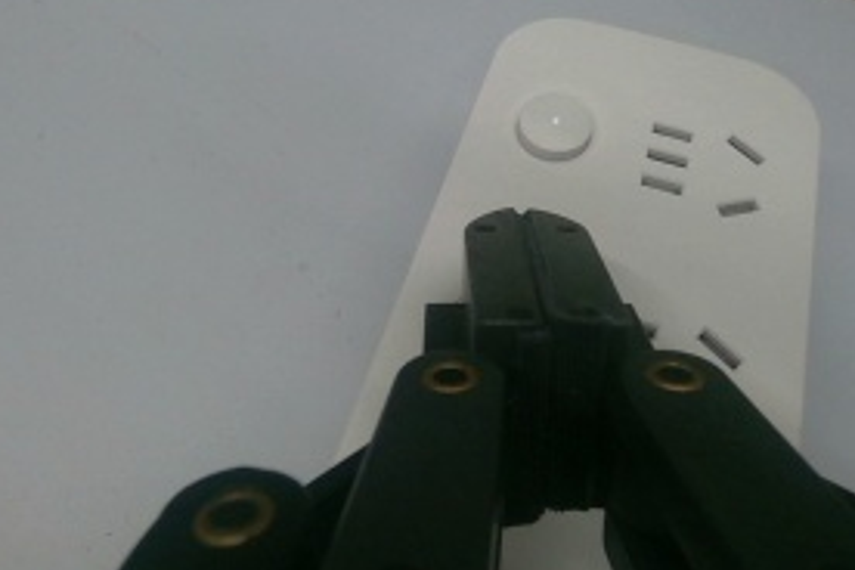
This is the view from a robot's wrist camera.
**Question:** how wide the round button is (metres)? Just the number.
**Answer:** 0.015

**Question:** From the camera, how far is the power strip (metres)? Just the number.
**Answer:** 0.124

